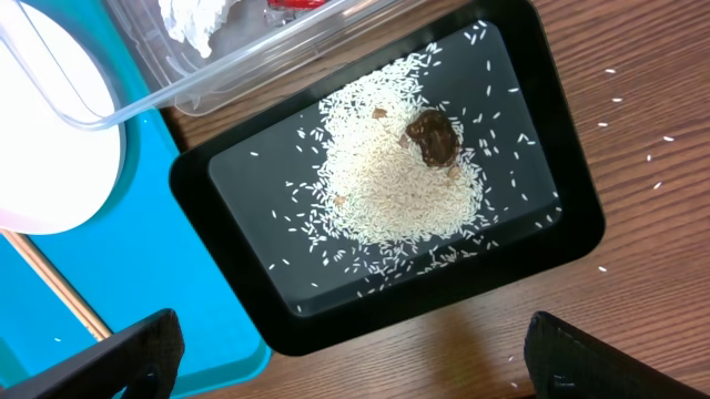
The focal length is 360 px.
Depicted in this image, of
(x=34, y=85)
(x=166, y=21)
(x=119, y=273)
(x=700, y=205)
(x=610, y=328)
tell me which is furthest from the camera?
(x=119, y=273)

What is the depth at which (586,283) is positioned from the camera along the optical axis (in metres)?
0.30

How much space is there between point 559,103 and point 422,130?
0.09 m

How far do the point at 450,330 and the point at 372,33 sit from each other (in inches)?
10.09

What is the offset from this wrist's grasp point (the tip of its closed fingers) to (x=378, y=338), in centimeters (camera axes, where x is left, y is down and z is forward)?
(-2.5, 9.5, 23.7)

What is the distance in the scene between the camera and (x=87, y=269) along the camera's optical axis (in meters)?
0.34

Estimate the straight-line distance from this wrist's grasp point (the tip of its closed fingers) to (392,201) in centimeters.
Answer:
19.7

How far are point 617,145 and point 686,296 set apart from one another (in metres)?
0.14

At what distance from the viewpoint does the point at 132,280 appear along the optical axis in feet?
1.10

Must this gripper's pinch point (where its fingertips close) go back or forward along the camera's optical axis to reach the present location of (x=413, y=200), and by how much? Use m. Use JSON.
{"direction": "forward", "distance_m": 0.189}

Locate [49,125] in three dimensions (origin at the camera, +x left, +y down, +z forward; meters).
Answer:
(0.251, -0.060, 0.295)

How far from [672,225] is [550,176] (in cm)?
10.4

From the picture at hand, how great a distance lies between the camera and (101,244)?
328 millimetres

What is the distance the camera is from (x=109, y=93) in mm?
264

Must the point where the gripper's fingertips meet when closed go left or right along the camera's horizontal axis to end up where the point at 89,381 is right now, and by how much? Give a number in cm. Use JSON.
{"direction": "left", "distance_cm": 4.6}

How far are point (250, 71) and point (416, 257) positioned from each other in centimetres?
19.8

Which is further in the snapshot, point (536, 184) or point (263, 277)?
point (263, 277)

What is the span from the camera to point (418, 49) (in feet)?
0.84

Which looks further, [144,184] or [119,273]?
[119,273]

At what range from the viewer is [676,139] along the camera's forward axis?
259 millimetres

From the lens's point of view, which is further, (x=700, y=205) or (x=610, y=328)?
(x=610, y=328)

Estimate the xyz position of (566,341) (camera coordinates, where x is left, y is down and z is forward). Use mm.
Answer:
(-47, 31, 77)

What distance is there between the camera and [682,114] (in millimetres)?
254

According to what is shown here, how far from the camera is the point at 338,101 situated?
27.2cm

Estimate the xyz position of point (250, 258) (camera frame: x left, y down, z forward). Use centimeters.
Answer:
(8.8, 5.3, 31.3)

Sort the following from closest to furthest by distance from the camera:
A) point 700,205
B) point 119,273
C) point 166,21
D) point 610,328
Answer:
point 166,21
point 700,205
point 610,328
point 119,273

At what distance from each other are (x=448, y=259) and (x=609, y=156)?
0.470 ft
